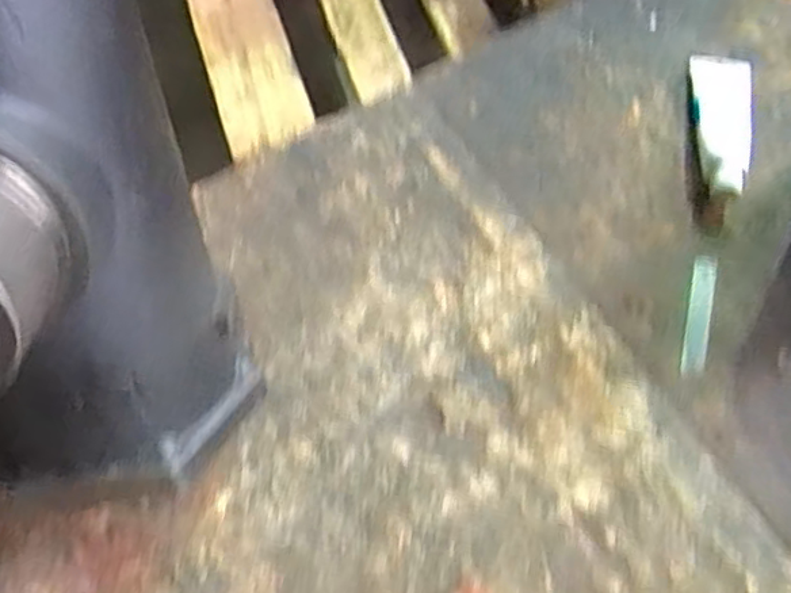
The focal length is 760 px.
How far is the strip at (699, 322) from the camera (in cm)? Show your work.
Edge pixels: (706, 254), (690, 374)
Real size ≈ 9.6 cm
Apparent size = √((706 - 690)² + (374 - 254)²) = 121 px
Depth = focal length × real size / apparent size = 760 × 9.6 / 121 = 60.3 cm
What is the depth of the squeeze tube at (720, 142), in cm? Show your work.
Edge pixels: (707, 55), (720, 228)
Real size ≈ 14.8 cm
Apparent size = √((720 - 707)² + (228 - 55)²) = 173 px
Depth = focal length × real size / apparent size = 760 × 14.8 / 173 = 65.0 cm
